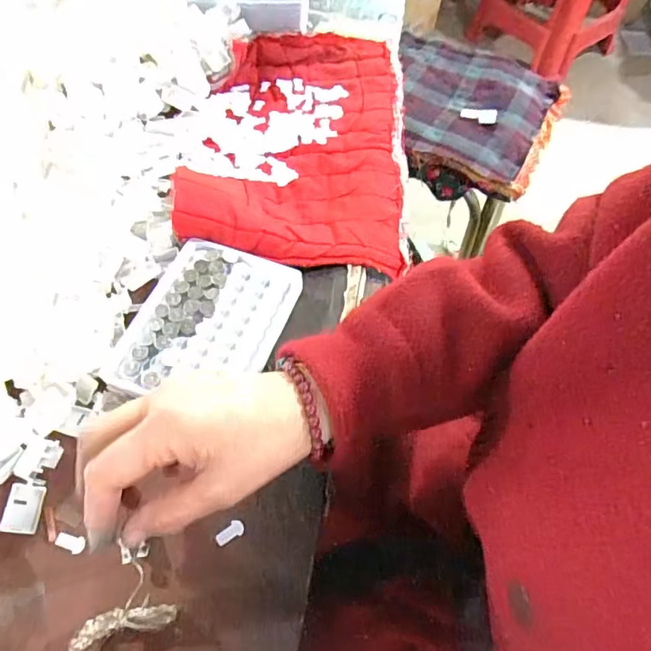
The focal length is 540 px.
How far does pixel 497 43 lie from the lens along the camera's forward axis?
5.871 ft

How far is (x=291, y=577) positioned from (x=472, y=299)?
7.68 inches

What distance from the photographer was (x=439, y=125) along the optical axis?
87.9 cm

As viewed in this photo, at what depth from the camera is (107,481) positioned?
252 mm

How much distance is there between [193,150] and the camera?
480 millimetres

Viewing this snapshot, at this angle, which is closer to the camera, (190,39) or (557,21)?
(190,39)

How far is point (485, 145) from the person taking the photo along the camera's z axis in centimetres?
85.0

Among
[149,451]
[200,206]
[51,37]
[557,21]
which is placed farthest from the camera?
[557,21]

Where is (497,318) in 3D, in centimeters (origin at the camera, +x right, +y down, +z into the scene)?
(9.5, -0.4, 29.7)

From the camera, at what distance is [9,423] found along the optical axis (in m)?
0.34

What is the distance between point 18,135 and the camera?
0.42 meters

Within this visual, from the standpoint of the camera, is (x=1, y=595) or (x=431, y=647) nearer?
(x=1, y=595)

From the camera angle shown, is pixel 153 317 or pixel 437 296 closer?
pixel 437 296

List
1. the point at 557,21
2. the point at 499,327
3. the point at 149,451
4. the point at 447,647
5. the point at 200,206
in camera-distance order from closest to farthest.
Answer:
the point at 149,451 → the point at 499,327 → the point at 447,647 → the point at 200,206 → the point at 557,21

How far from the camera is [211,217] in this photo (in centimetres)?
40.4

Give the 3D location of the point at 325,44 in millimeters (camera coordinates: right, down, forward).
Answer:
(0, -295, 563)

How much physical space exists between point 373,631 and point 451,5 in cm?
213.9

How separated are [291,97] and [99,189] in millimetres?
209

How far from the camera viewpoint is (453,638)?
13.62 inches

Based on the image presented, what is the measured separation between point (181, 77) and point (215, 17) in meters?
0.07

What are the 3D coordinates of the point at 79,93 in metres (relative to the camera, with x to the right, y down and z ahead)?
(-0.208, -0.196, 0.453)

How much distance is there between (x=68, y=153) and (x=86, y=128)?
1.10 inches

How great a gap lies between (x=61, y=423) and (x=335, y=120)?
1.170ft
